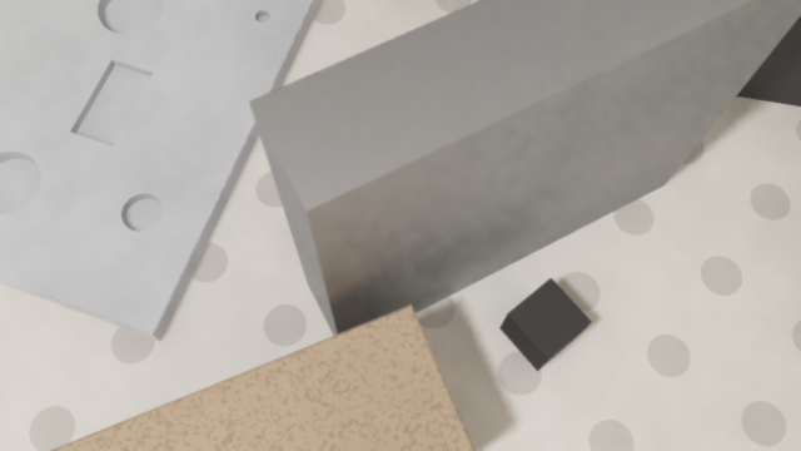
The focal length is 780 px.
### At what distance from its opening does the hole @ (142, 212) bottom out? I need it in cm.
0.5

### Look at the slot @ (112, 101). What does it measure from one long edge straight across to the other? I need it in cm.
2.0

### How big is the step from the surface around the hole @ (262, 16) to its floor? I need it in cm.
0.4

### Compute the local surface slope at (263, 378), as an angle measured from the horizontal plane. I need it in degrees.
0

